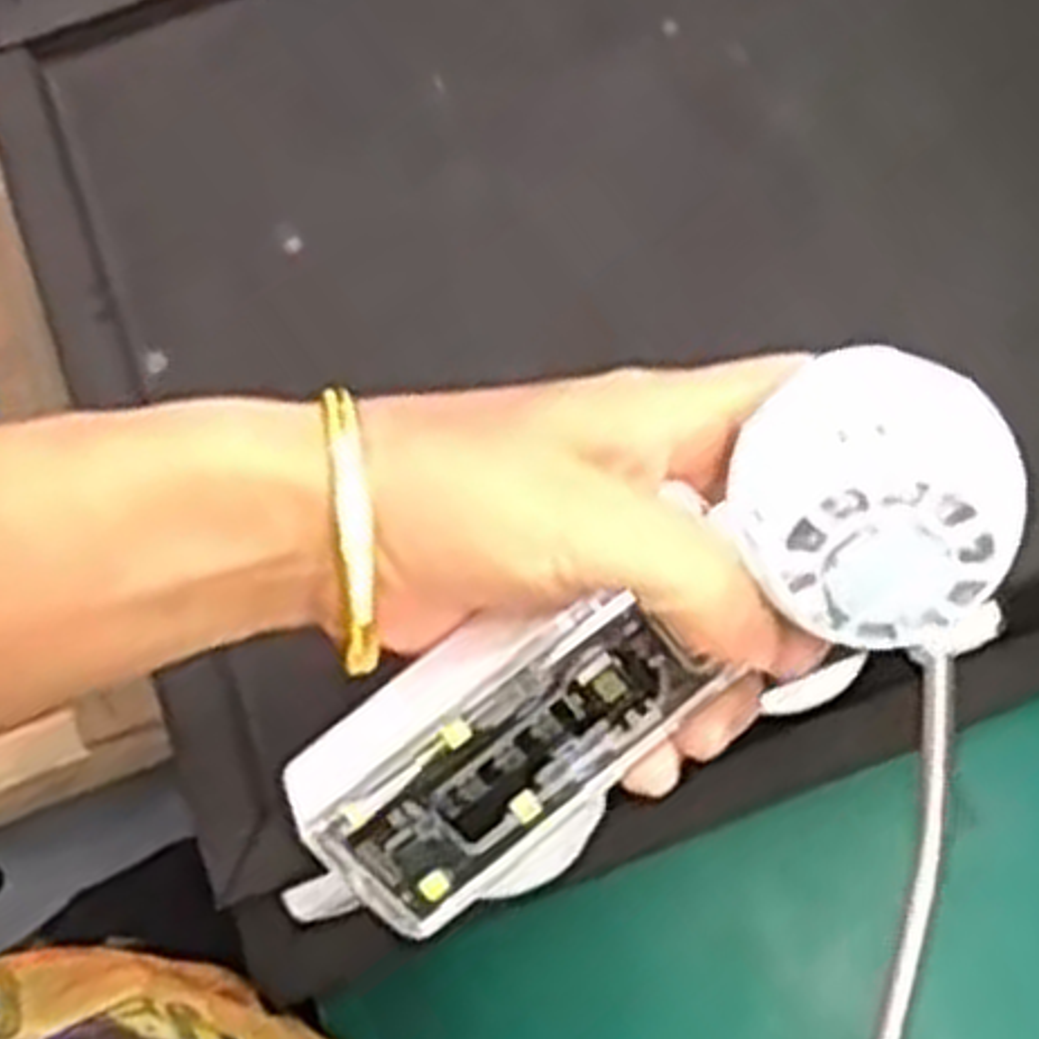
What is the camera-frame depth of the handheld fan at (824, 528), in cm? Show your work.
Opposite edges: (352, 900), (998, 409)
Actual span parallel to the image plane ≈ 17.9 cm
Apparent span = √((998 − 352)² + (900 − 409)²) = 811 px
Focal length ≈ 1750 px
Depth = focal length × actual span / apparent span = 1750 × 17.9 / 811 = 38.6 cm
